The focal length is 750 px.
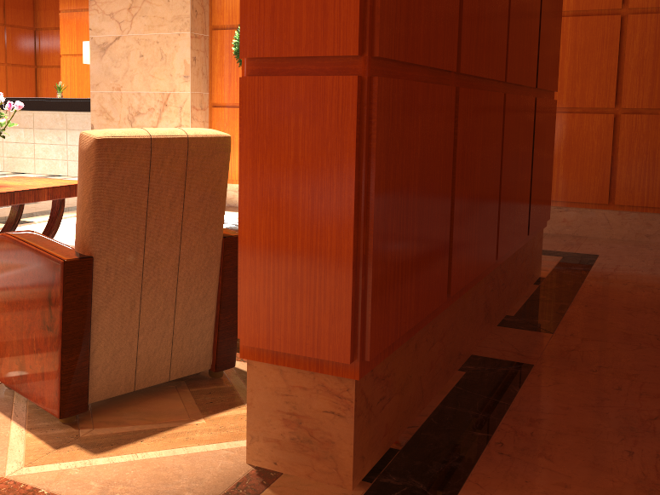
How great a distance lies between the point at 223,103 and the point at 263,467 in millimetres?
6075

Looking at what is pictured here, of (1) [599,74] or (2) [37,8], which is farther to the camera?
(2) [37,8]

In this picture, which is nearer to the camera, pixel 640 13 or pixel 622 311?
pixel 622 311

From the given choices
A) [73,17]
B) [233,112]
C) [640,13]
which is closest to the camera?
[640,13]

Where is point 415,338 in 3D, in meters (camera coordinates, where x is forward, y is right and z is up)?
(2.53, 0.28, -0.30)

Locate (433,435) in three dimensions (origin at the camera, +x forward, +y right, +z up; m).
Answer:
(2.48, 0.33, -0.60)

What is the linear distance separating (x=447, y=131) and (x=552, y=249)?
3.65m

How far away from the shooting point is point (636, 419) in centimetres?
267

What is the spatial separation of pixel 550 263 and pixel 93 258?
3764 mm

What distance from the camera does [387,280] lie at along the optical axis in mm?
2117

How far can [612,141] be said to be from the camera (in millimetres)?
6348

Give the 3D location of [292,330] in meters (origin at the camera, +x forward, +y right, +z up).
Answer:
(2.07, -0.10, -0.22)

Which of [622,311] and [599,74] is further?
[599,74]

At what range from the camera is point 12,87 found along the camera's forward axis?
15.4 m

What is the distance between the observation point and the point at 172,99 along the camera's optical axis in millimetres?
7681

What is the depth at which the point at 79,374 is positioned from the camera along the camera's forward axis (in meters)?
2.42

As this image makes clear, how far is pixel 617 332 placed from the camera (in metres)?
3.71

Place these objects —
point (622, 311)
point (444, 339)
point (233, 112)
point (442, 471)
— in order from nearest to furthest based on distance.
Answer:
point (442, 471) < point (444, 339) < point (622, 311) < point (233, 112)

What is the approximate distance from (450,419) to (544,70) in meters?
2.37

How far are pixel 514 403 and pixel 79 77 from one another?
12.4 m

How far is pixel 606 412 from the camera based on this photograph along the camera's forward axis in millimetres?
2722

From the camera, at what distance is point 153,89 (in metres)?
7.76

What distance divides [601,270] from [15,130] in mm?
9211
